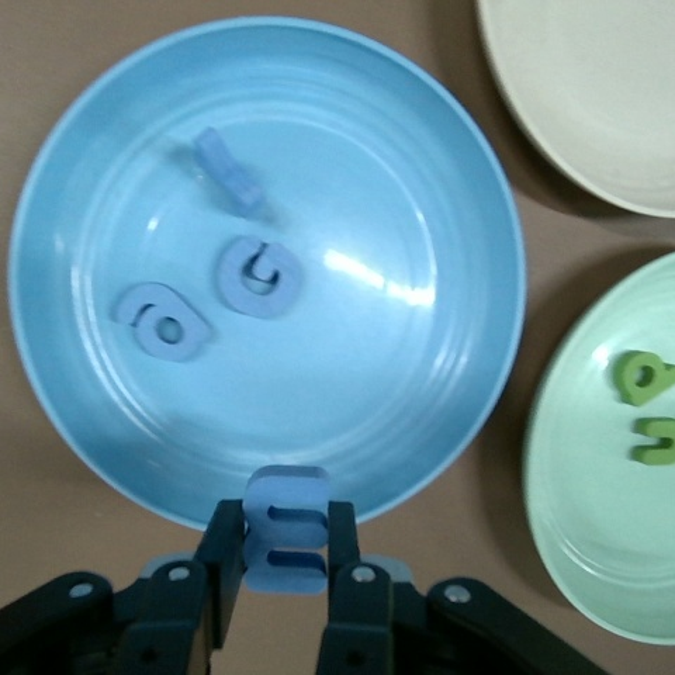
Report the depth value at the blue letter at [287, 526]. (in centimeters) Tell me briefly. Measured from the camera, the blue letter at [287, 526] is 14.8 centimeters away.
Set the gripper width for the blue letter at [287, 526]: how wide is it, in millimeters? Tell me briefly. The physical width of the blue letter at [287, 526] comes out to 22 millimeters.
